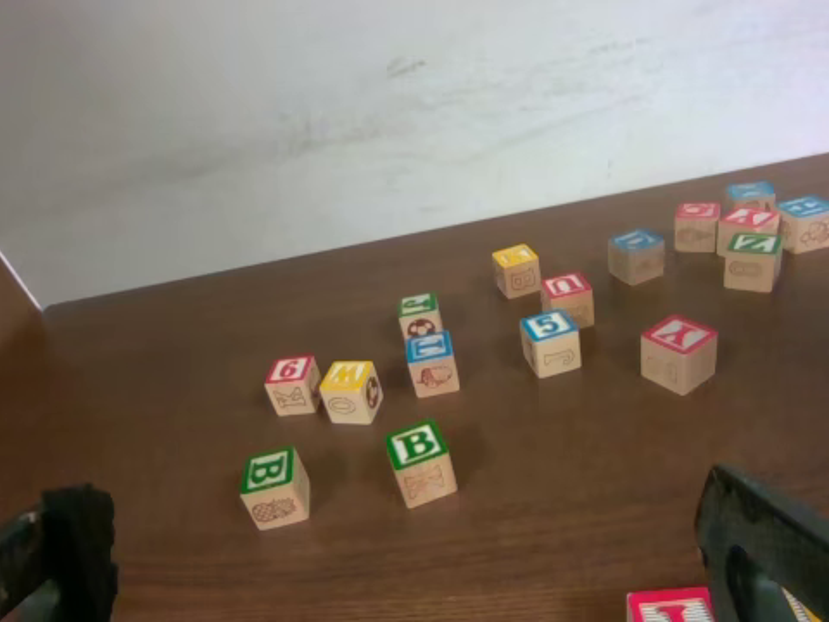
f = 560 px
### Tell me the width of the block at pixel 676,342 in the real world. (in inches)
1.8 inches.

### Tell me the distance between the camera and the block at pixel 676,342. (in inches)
12.7 inches.

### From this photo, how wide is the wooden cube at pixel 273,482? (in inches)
1.5 inches.

